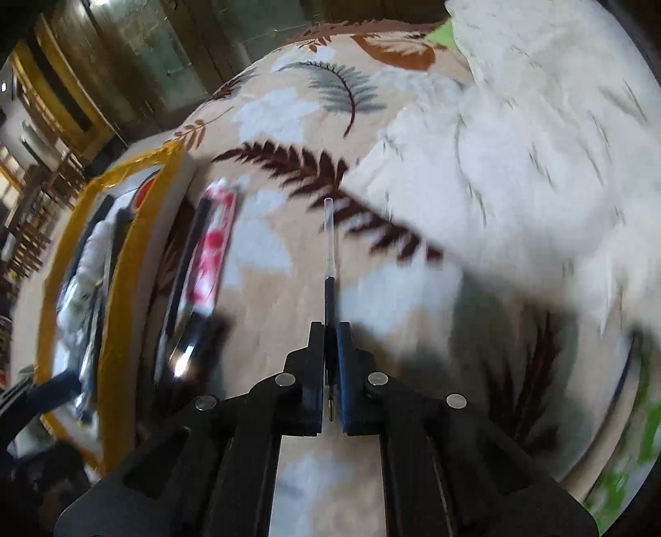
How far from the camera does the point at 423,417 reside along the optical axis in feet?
0.21

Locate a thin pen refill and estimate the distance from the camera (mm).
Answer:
[330,256], 145 mm

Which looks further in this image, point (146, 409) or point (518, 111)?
point (146, 409)

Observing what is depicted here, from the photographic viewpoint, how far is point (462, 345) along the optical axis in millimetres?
108

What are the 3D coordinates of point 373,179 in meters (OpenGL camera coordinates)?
(0.028, 0.055, -0.147)

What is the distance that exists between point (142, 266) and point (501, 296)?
231 mm

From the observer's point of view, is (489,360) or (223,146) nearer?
(489,360)

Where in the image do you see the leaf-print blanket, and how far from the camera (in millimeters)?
(289, 124), 208 millimeters

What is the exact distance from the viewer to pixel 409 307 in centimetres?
12.2

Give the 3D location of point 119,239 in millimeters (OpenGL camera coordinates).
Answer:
(-174, 26, -159)

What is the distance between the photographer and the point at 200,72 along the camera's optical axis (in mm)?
934

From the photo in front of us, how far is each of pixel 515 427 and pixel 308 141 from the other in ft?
0.79

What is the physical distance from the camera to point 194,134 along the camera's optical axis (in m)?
0.25

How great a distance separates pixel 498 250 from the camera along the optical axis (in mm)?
108

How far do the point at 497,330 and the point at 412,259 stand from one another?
6.0 cm

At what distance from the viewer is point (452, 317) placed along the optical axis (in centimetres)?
11.5

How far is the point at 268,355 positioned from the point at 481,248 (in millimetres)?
125

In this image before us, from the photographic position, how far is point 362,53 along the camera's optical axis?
25.5 centimetres

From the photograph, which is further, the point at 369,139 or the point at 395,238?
the point at 369,139
